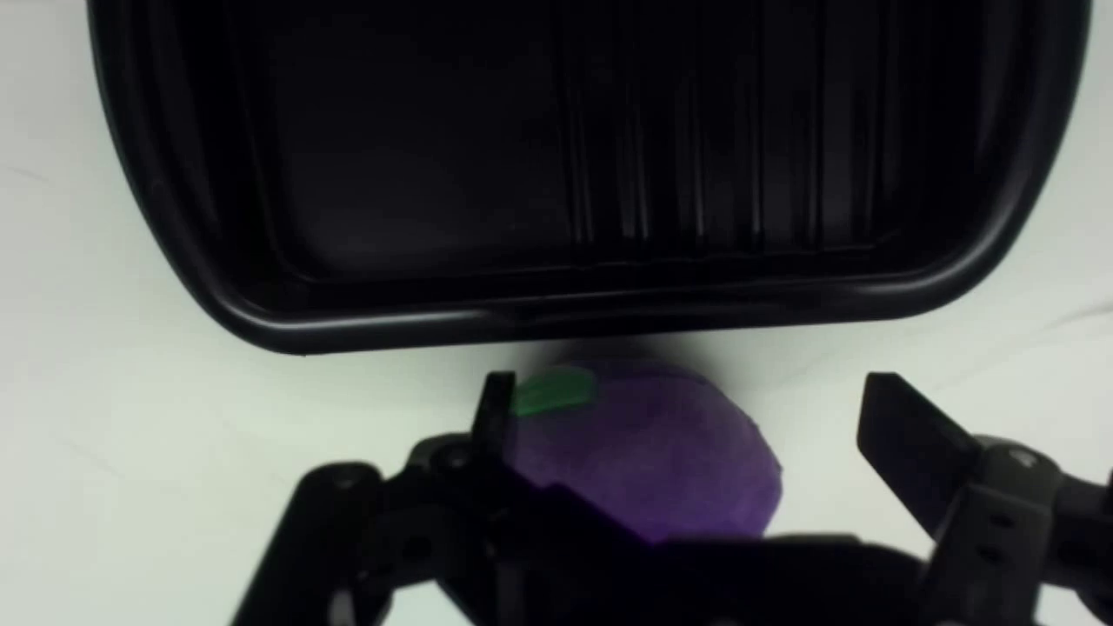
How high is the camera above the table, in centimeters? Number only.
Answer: 20
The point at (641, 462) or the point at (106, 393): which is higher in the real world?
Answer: point at (641, 462)
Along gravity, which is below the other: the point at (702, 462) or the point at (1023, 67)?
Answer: point at (1023, 67)
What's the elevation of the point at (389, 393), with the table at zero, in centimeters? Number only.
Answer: 0
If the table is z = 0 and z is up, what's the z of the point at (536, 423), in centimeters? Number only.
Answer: 5
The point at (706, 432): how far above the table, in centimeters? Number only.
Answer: 6
